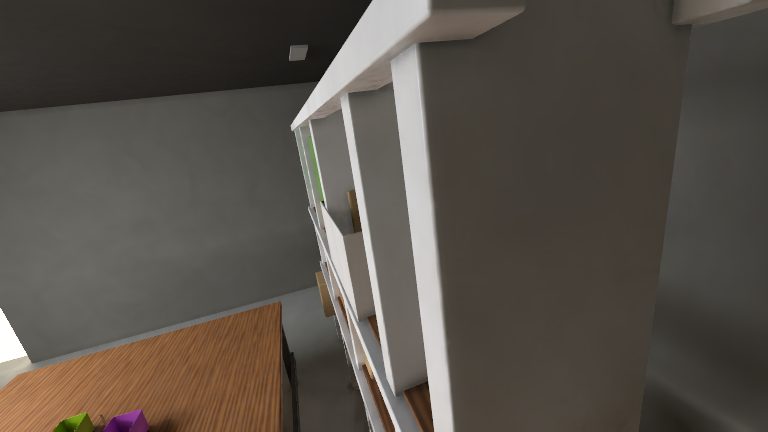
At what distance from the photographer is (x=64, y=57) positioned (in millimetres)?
1773

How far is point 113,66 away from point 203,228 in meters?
2.08

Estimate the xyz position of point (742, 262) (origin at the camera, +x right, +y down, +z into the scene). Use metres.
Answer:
(1.096, 0.142, 0.931)

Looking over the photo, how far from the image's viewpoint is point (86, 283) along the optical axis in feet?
11.44

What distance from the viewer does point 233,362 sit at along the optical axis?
1.88 meters

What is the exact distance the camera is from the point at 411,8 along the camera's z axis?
0.22m

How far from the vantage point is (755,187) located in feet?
2.86

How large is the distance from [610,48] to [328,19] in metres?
1.82

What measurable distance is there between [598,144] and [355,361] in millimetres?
1618

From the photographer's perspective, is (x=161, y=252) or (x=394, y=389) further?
(x=161, y=252)

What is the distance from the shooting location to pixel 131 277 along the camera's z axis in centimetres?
361.6

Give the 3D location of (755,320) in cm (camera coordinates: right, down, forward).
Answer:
(113.6, 31.9, 93.1)

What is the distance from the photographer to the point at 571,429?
0.47 meters

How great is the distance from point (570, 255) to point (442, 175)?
21.4 centimetres

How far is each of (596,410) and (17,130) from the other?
483.9 centimetres

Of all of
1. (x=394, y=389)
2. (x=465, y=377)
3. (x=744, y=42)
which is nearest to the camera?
(x=465, y=377)

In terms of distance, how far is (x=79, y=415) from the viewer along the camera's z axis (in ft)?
4.98

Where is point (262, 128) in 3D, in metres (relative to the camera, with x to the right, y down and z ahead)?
(-1.471, -1.060, 3.689)

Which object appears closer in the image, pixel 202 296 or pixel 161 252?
pixel 161 252

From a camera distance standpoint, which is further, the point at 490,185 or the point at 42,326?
the point at 42,326

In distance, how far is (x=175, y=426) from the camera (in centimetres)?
149.2

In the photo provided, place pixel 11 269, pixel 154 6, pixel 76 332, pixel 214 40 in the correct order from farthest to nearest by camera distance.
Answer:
pixel 76 332, pixel 11 269, pixel 214 40, pixel 154 6

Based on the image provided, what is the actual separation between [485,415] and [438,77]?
1.367 ft
